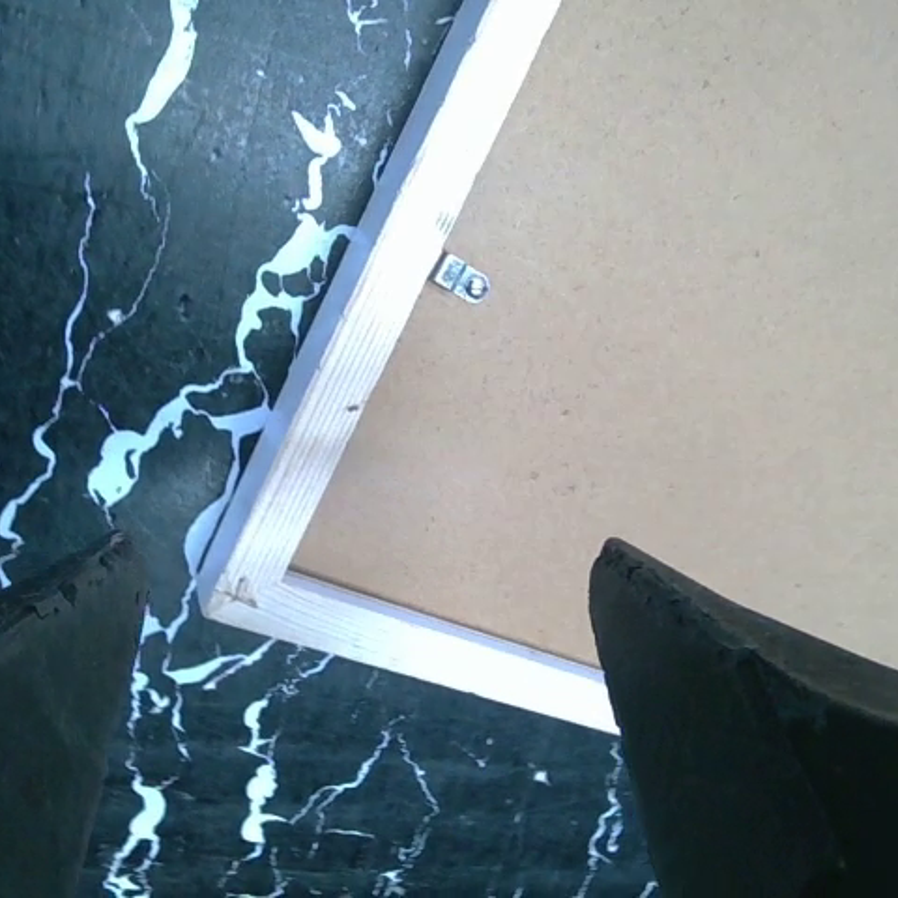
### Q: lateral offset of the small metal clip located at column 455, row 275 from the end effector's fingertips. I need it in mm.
Right by 22 mm.

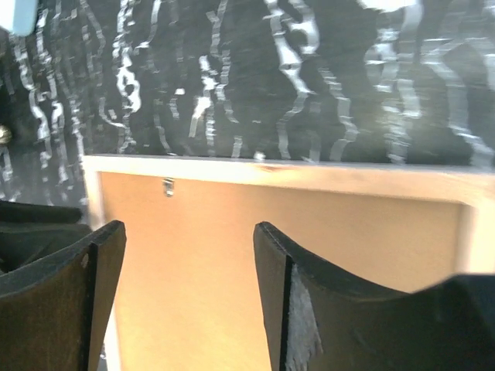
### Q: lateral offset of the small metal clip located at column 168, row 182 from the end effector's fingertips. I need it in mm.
Left by 22 mm.

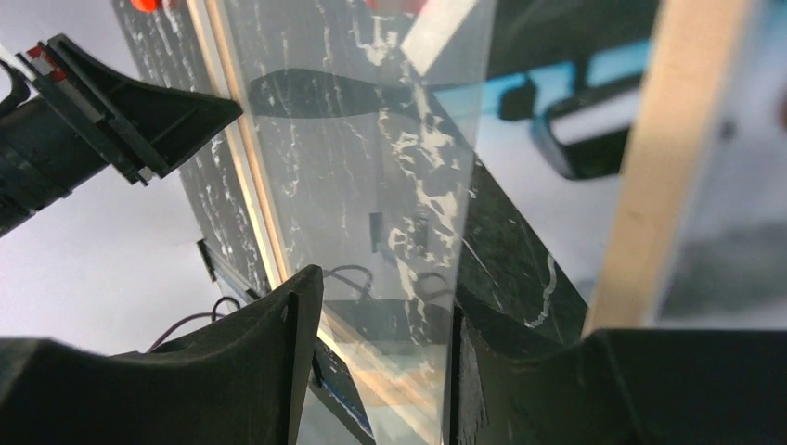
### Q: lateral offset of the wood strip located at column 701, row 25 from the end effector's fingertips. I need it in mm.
Right by 75 mm.

